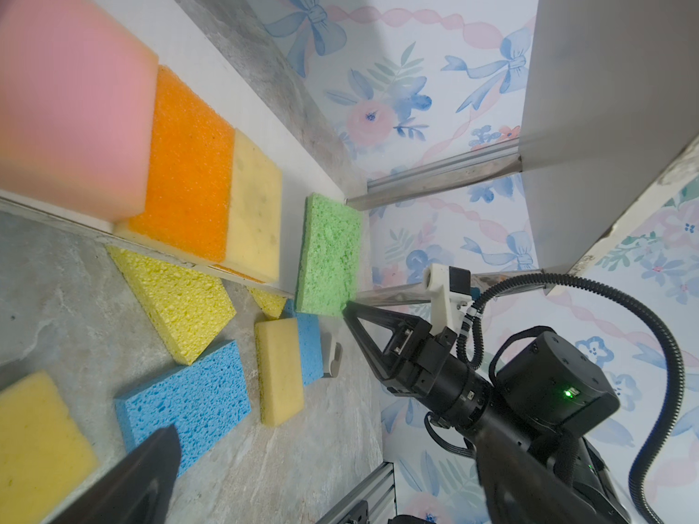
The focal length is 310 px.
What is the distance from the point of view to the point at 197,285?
0.934 ft

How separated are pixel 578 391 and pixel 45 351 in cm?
38.1

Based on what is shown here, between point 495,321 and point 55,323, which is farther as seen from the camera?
point 495,321

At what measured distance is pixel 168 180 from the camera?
0.628 feet

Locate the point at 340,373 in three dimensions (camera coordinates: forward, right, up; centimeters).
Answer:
(57.8, -1.9, -19.6)

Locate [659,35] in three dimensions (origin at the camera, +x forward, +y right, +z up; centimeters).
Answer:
(13.4, 12.4, 8.5)

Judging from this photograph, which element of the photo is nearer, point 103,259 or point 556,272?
point 103,259

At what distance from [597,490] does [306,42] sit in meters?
0.68

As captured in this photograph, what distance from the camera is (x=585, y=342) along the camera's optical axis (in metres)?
0.69

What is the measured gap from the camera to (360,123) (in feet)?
2.44

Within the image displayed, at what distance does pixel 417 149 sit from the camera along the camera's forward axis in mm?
848

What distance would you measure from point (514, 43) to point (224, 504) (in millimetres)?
800

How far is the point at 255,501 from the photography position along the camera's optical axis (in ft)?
1.10

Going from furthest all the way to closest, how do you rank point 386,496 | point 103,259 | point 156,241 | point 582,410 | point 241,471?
point 386,496
point 241,471
point 582,410
point 103,259
point 156,241

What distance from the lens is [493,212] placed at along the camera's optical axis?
2.747ft

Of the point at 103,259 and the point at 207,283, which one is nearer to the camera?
the point at 103,259

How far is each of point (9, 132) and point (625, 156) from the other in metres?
0.28

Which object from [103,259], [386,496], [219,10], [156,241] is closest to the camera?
[156,241]

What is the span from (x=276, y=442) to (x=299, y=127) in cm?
47.7

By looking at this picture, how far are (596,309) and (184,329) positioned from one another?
796 millimetres

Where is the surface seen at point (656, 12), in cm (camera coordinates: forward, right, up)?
(13.5, 12.3, 9.4)

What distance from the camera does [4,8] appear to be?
11.8cm

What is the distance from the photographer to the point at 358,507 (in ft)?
1.79
